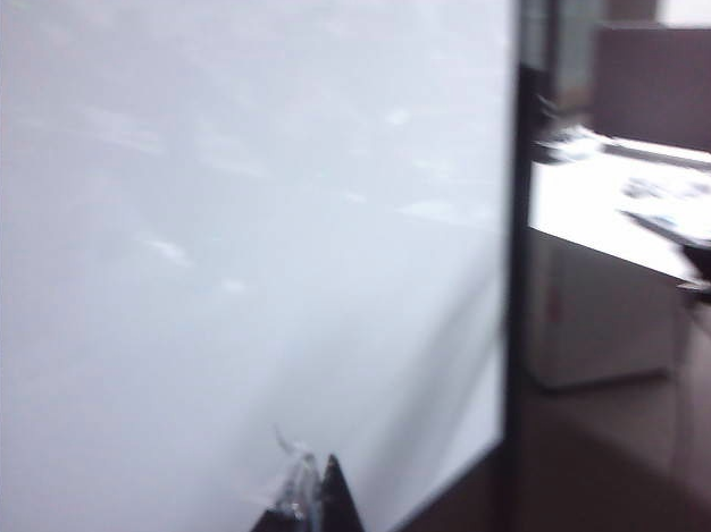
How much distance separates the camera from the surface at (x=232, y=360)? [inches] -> 15.0 in.
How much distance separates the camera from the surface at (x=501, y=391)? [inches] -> 26.8 in.
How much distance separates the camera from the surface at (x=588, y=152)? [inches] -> 62.5 in.
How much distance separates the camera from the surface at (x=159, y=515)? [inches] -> 15.1 in.
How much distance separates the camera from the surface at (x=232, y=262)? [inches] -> 14.1 in.
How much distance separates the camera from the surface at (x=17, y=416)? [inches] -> 11.8 in.
